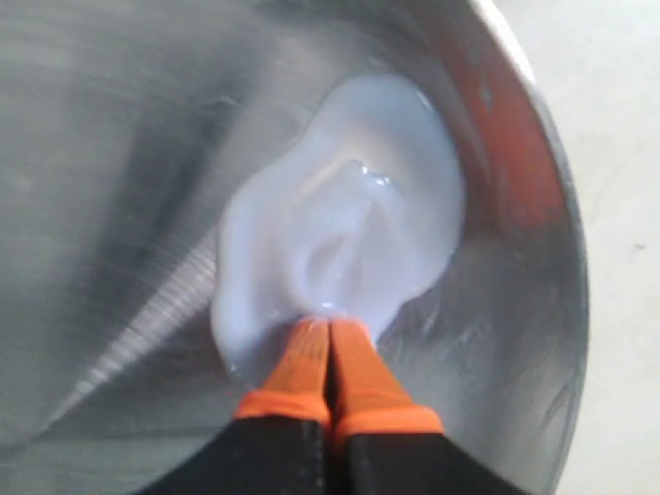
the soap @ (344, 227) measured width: 4.8 centimetres
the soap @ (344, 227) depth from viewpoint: 11.7 centimetres
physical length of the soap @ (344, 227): 7.5 centimetres
